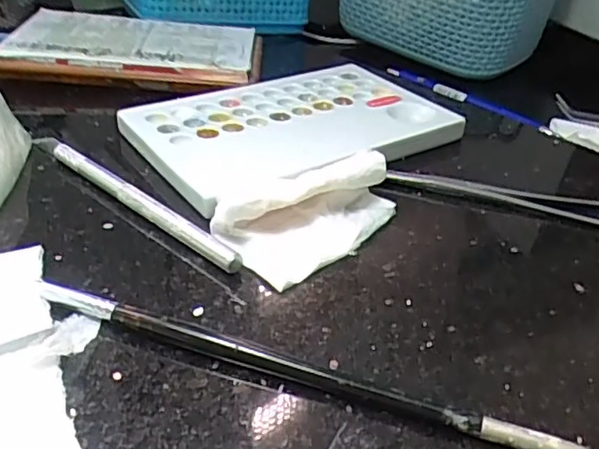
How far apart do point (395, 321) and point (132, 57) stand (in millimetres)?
240

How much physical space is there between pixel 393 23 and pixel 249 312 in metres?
0.33

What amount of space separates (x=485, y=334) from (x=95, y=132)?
0.870ft

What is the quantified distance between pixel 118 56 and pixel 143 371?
0.764 ft

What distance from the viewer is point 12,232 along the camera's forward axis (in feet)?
0.76

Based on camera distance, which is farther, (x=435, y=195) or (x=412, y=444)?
(x=435, y=195)

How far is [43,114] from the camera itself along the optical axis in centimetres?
36.1

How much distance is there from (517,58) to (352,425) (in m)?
0.38

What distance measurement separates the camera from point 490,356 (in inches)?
7.52

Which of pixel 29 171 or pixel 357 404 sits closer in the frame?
pixel 357 404

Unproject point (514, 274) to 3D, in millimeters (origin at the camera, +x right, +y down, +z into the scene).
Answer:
(80, 19, 227)

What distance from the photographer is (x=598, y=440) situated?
168 mm

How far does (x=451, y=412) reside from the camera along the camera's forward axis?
16.5 centimetres

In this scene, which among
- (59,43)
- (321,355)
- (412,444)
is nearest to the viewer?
(412,444)

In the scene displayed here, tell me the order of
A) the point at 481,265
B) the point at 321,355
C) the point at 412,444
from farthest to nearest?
the point at 481,265 > the point at 321,355 > the point at 412,444

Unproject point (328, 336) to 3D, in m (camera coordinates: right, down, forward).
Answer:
(0.009, 0.036, 0.195)

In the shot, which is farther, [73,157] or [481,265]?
[73,157]

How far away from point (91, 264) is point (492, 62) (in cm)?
34.1

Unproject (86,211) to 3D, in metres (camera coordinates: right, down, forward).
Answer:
(-0.086, -0.005, 0.245)

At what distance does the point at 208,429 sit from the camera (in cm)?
16.3

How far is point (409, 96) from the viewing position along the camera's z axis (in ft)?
1.11

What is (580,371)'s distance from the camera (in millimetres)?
189

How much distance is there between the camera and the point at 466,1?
415 mm
